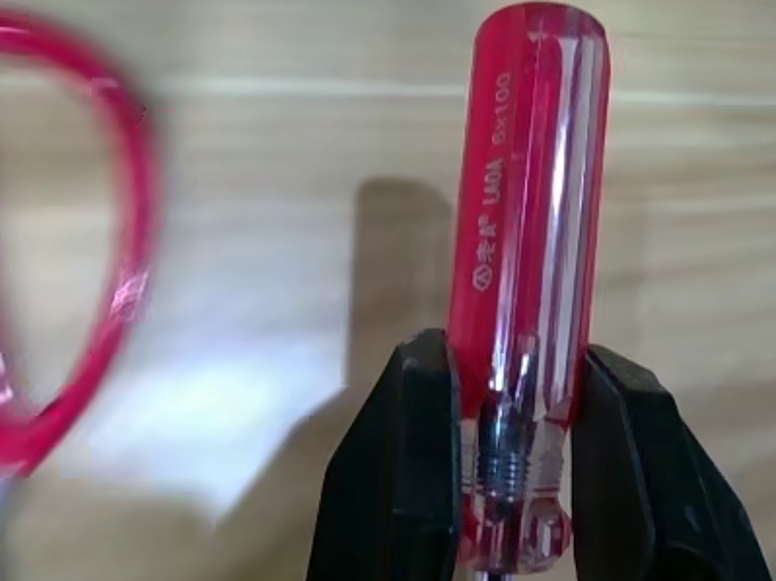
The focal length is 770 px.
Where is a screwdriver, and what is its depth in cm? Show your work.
Location: (524, 269)
Endpoints: (452, 295), (588, 306)
Span in pixels = √((588 - 452)² + (306 - 295)²) = 136 px
Real span ≈ 2.0 cm
Depth = focal length · real span / span in pixels = 770 · 2.0 / 136 = 11.3 cm
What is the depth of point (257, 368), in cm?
15.1
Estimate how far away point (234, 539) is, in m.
0.142
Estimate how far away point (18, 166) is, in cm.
14.5
